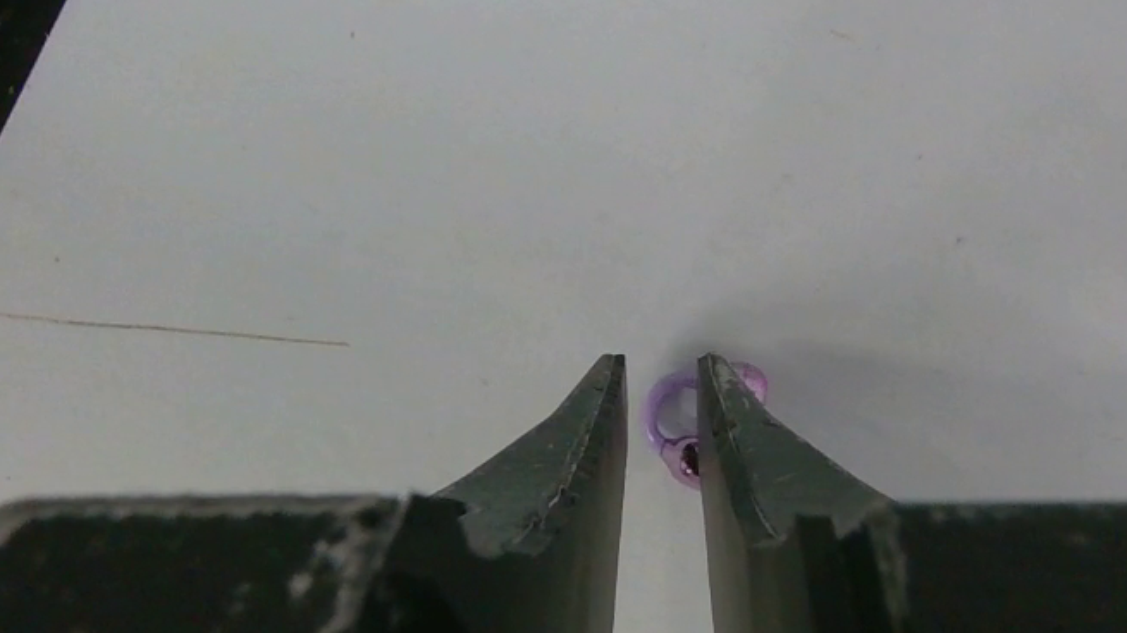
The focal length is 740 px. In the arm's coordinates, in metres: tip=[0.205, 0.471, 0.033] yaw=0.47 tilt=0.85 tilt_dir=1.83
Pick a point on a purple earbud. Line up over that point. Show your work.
Purple earbud: at (675, 449)
Going straight down, the gripper lands at: (645, 357)
Gap right in the image ≈ 0.006 m
Gap up in the image ≈ -0.020 m
Image right, in the arm's axes = (cos(yaw), sin(yaw)) = (cos(0.47), sin(0.47)) = (0.892, 0.453)
Image up, in the arm's axes = (-sin(yaw), cos(yaw)) = (-0.453, 0.892)
Move = gap right × image right + gap up × image up = 0.006 × (0.892, 0.453) + (-0.020) × (-0.453, 0.892) = (0.014, -0.015) m
New position = tip + move = (0.205, 0.471) + (0.014, -0.015) = (0.219, 0.456) m
Length of the move = √(0.014² + (-0.015)²) = 0.021 m
Lined up already (within 0.02 m)? 0.021 ≥ 0.02, so no
